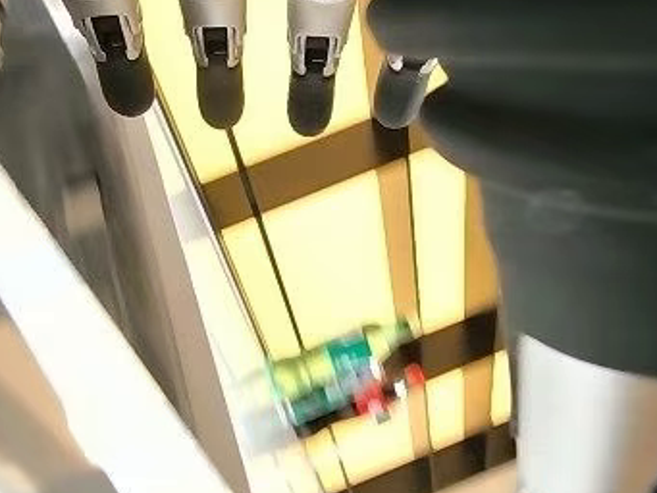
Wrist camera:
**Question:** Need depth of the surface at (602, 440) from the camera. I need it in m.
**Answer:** About 0.068m

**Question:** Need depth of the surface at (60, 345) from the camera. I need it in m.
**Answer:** About 0.115m

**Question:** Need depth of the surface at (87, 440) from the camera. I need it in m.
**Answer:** About 0.116m

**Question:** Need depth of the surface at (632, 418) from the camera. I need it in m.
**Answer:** About 0.064m

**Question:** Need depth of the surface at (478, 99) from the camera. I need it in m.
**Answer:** About 0.056m

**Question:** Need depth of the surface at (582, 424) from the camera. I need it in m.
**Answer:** About 0.068m

